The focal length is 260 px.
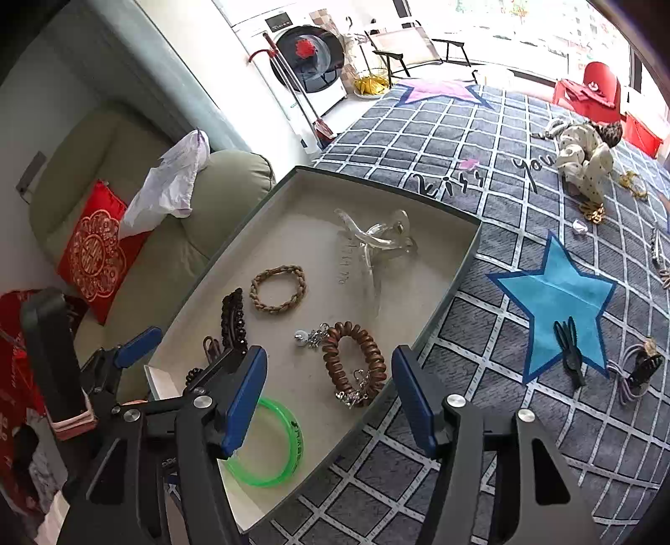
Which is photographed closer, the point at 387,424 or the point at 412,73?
the point at 387,424

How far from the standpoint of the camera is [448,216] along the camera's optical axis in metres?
0.180

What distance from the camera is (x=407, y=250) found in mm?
192

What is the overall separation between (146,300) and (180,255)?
5.94 inches

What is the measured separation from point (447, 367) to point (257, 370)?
0.127 metres

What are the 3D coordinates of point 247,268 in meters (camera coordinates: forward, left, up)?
(0.265, 0.085, 0.020)

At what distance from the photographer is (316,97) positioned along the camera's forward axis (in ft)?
4.527

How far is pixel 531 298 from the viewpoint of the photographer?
5.98 inches

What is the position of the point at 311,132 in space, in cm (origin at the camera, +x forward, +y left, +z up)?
(119.5, 8.4, 81.7)

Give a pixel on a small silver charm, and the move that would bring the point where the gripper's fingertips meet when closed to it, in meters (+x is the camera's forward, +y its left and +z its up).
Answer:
(310, 336), offset (0.073, 0.015, -0.003)

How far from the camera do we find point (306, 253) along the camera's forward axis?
0.245 meters

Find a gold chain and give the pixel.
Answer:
(593,212)

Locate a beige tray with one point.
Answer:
[436, 294]

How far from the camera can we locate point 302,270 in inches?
9.17

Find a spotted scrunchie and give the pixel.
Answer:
(586, 164)

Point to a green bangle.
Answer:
(272, 445)

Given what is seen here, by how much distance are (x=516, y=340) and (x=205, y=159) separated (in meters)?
0.652

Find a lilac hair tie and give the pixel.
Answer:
(623,383)

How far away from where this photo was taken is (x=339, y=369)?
17.0 cm

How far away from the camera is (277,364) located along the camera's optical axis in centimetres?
20.4

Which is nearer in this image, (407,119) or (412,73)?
(407,119)

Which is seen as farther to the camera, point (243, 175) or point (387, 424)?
point (243, 175)

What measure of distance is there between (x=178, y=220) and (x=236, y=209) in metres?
0.228
